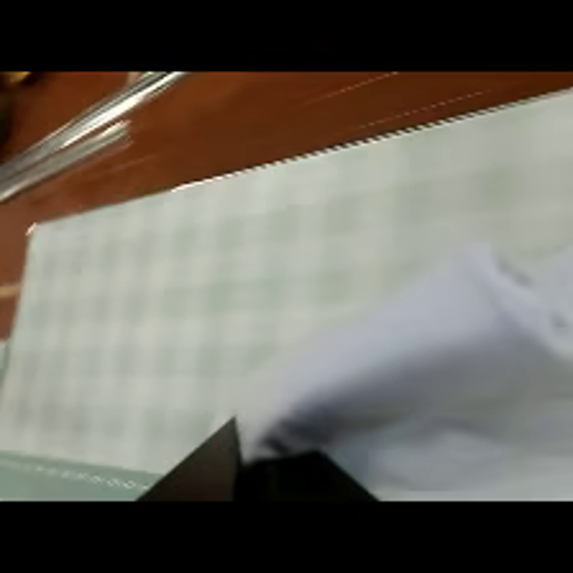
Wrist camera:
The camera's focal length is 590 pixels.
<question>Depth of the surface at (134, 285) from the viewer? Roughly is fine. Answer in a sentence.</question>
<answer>From the look of it, the surface at (134, 285) is 0.76 m from the camera.</answer>
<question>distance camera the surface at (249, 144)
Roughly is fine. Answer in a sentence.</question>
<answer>The camera is separated from the surface at (249, 144) by 0.70 m.</answer>
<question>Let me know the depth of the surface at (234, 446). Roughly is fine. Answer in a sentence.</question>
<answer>The photo places the surface at (234, 446) at a depth of 0.17 m.</answer>
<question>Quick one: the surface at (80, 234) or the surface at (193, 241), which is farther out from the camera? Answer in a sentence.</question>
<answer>Comparing how far the surface at (193, 241) and the surface at (80, 234) are from the camera, the farther is the surface at (80, 234).</answer>
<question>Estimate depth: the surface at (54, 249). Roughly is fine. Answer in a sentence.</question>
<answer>The surface at (54, 249) has a depth from the camera of 0.89 m.</answer>
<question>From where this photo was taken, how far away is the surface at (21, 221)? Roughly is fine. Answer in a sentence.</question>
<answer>The range from the camera to the surface at (21, 221) is 0.99 m.</answer>
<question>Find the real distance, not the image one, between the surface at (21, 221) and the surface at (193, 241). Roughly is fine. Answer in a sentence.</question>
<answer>The surface at (193, 241) lies at a distance from the surface at (21, 221) of about 0.43 m.</answer>
